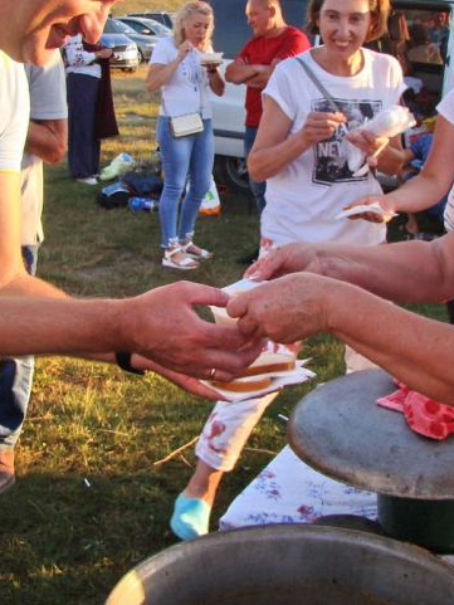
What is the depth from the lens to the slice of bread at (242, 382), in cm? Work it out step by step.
Opposite edges: (210, 387), (271, 381)
Actual size across the line of sight ≈ 17.6 cm
Size in the image = √((271 - 210)² + (387 - 381)²) = 61 px
Focal length ≈ 790 px
Depth = focal length · actual size / size in the image = 790 · 17.6 / 61 = 227.9 cm
